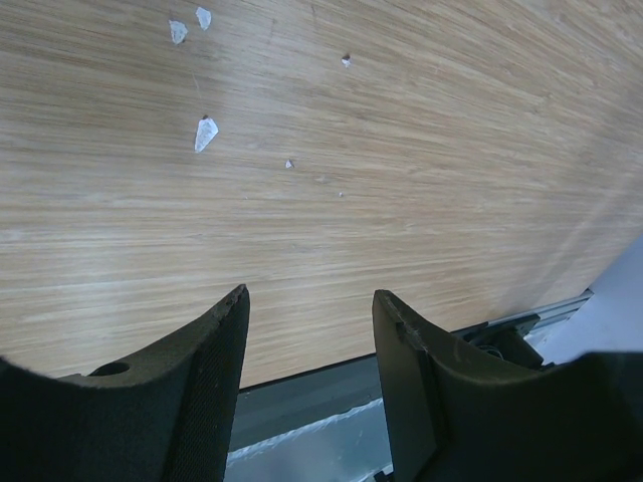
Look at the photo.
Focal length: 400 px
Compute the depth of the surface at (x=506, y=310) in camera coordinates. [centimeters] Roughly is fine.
Approximately 56 centimeters.
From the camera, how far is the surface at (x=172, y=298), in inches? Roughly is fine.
Approximately 9 inches.
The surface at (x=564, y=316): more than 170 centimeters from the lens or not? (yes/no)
No.
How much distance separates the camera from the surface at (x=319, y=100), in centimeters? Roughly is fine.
Approximately 19 centimeters.
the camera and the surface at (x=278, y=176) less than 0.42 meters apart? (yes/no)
Yes.
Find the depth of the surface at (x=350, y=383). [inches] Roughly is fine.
Approximately 17 inches.
